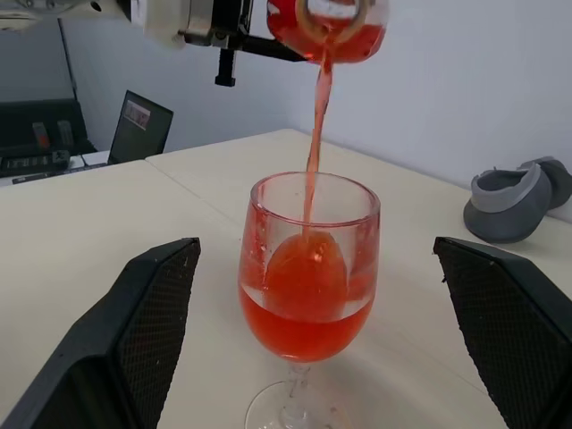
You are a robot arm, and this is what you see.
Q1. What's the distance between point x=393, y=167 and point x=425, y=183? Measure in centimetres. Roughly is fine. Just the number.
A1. 8

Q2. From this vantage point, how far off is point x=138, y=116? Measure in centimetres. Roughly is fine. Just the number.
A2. 90

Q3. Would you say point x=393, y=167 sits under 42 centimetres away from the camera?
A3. Nope.

